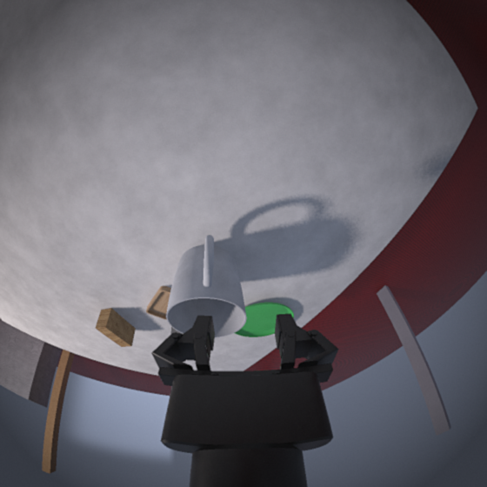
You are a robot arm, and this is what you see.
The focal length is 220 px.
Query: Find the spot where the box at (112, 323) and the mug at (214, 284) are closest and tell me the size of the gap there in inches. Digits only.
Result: 7.7
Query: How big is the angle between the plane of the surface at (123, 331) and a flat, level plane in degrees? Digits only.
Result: 90
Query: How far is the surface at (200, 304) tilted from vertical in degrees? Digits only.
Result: 5
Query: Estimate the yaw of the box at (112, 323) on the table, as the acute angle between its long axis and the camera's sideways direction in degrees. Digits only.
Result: 74
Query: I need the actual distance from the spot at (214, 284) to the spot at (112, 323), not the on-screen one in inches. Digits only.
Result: 11.4
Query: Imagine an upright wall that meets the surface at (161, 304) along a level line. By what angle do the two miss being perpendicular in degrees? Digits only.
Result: 0
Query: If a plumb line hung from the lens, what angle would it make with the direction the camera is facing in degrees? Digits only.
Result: 40
